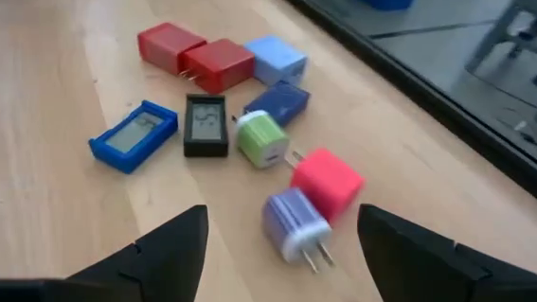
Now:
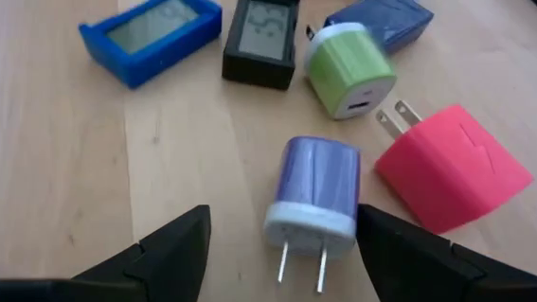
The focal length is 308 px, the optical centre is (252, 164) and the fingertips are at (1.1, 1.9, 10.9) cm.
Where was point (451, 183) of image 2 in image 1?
[324, 191]
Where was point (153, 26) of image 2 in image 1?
[136, 131]
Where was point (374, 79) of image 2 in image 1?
[275, 141]
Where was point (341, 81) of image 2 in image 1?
[257, 146]
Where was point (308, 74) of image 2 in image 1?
[238, 144]
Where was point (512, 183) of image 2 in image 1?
[353, 185]
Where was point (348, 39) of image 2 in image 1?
[257, 120]
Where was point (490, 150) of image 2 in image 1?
[341, 169]
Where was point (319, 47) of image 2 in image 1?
[241, 128]
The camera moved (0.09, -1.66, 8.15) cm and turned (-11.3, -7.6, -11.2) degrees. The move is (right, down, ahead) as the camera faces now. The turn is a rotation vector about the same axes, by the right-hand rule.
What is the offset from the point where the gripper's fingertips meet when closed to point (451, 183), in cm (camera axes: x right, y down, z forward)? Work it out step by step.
Same point in image 1: (324, 191)
Lens distortion: small
Corrected for the turn = (324, 191) rotated by (11.3, 7.6, 11.2) degrees = (367, 148)
Disparity in x = 367 − 451 = -84 px
Pixels from centre = 367 − 252 = 115 px
Depth = (focal length × move right − pixels from centre × move ahead) ÷ disparity = (308 × 0.09 − 115 × 8.15) ÷ (-84) = (27.72 − 937.25) ÷ (-84) = -909.53 ÷ (-84) = 10.8 cm
Right of the camera = (x − centre x) × depth ÷ focal length = (451 − 252) × 10.8 ÷ 308 = 7.0 cm
Down from the camera = (y − centre y) × depth ÷ focal length = (183 − 164) × 10.8 ÷ 308 = 0.7 cm
From the fingertips = (right, down, depth) − fingertips = (7.0, 0.7, 10.8) − (1.1, 1.9, 10.9) = (5.9, -1.2, -0.1) cm
Would the fingertips close on that exact spot? no
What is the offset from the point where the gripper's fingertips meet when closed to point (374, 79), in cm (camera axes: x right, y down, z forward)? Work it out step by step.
Same point in image 1: (275, 141)
Lens distortion: small
Corrected for the turn = (275, 141) rotated by (11.3, 7.6, 11.2) degrees = (329, 87)
Disparity in x = 329 − 374 = -45 px
Pixels from centre = 329 − 252 = 77 px
Depth = (focal length × move right − pixels from centre × move ahead) ÷ disparity = (308 × 0.09 − 77 × 8.15) ÷ (-45) = (27.72 − 627.55) ÷ (-45) = -599.83 ÷ (-45) = 13.3 cm
Right of the camera = (x − centre x) × depth ÷ focal length = (374 − 252) × 13.3 ÷ 308 = 5.3 cm
Down from the camera = (y − centre y) × depth ÷ focal length = (79 − 164) × 13.3 ÷ 308 = -3.7 cm
From the fingertips = (right, down, depth) − fingertips = (5.3, -3.7, 13.3) − (1.1, 1.9, 10.9) = (4.2, -5.6, 2.4) cm
Would the fingertips close on that exact spot? no
